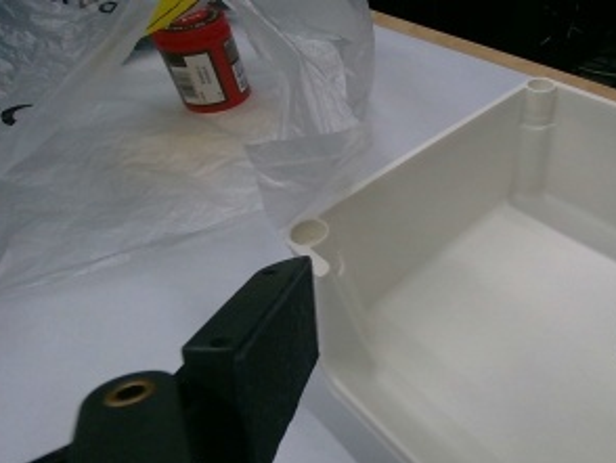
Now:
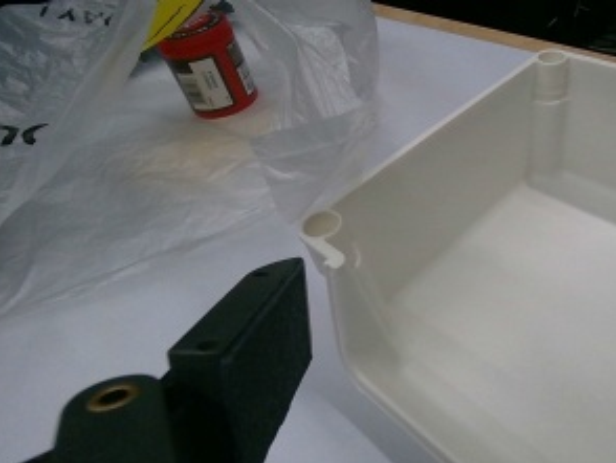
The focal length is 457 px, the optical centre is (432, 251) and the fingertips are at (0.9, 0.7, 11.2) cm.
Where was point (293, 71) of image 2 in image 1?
[294, 84]
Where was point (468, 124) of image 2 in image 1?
[456, 144]
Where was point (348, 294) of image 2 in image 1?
[330, 301]
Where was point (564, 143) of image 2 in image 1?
[547, 167]
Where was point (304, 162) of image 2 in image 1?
[298, 173]
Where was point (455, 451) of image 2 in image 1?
[424, 459]
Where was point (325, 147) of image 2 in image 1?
[319, 161]
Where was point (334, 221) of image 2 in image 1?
[321, 229]
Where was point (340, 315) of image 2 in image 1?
[321, 321]
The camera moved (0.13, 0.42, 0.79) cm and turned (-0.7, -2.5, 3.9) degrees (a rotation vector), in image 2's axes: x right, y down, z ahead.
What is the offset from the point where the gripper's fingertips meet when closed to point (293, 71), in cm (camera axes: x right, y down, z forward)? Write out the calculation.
In image 1: (294, 84)
Lens distortion: small
With the camera's turn undone = (294, 84) rotated by (0.7, 2.5, -3.9) degrees = (304, 89)
Shift in y = 89 - 71 = 18 px
Pixels from centre = 89 - 251 = -162 px
Depth = (focal length × move down - pixels from centre × move ahead) / shift = (457 × 0.42 - (-162) × 0.79) / 18 = (191.94 - (-127.98)) / 18 = 319.92 / 18 = 17.8 cm
Right of the camera = (x - centre x) × depth / focal length = (293 - 432) × 17.8 / 457 = -5.4 cm
Down from the camera = (y - centre y) × depth / focal length = (71 - 251) × 17.8 / 457 = -7.0 cm
Offset = (right, down, depth) - fingertips = (-5.4, -7.0, 17.8) - (0.9, 0.7, 11.2) = (-6.3, -7.7, 6.6) cm
Between the fingers? no
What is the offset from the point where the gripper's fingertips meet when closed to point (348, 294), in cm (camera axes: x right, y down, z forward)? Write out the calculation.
In image 1: (330, 301)
Lens distortion: small
With the camera's turn undone = (330, 301) rotated by (0.7, 2.5, -3.9) degrees = (354, 301)
Shift in y = 301 - 294 = 7 px, too small to triangulate
Estimated depth ≈ 18.5 cm
Right of the camera = (x - centre x) × depth / focal length = (348 - 432) × 18.5 / 457 = -3.4 cm
Down from the camera = (y - centre y) × depth / focal length = (294 - 251) × 18.5 / 457 = 1.7 cm
Offset = (right, down, depth) - fingertips = (-3.4, 1.7, 18.5) - (0.9, 0.7, 11.2) = (-4.3, 1.0, 7.3) cm
Between the fingers? no
